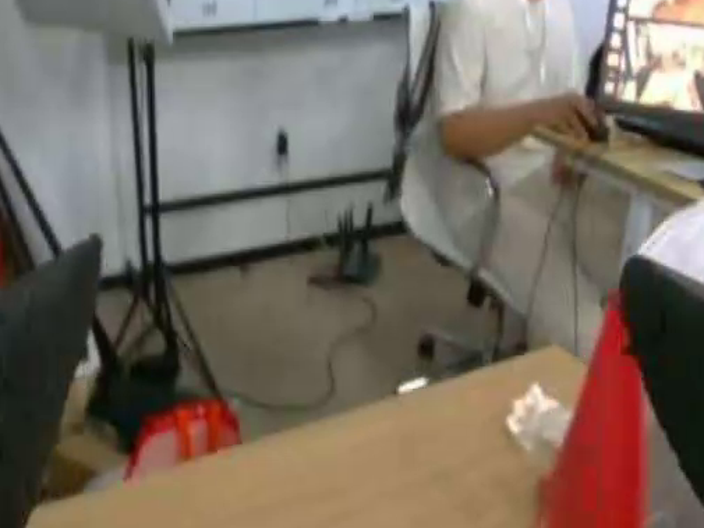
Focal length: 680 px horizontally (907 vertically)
**Measure the small crumpled white tissue located at (536, 421) to the surface at (516, 436), straight line.**
2 centimetres.

**Camera distance of the surface at (416, 71)?**
210 centimetres.

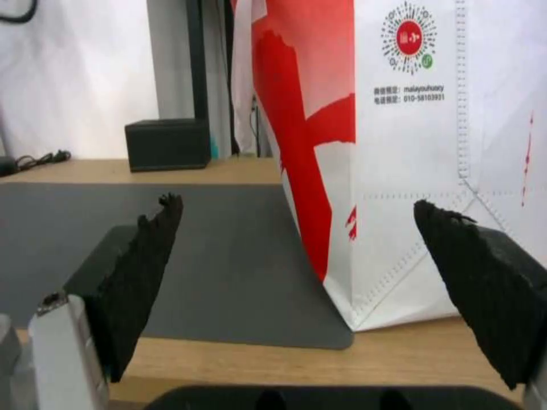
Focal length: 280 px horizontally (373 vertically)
**Measure the surface at (294, 305) to the takeout bag located at (410, 142), straight line.**
17 centimetres.

**Camera distance of the takeout bag located at (410, 142)?**
24 centimetres.

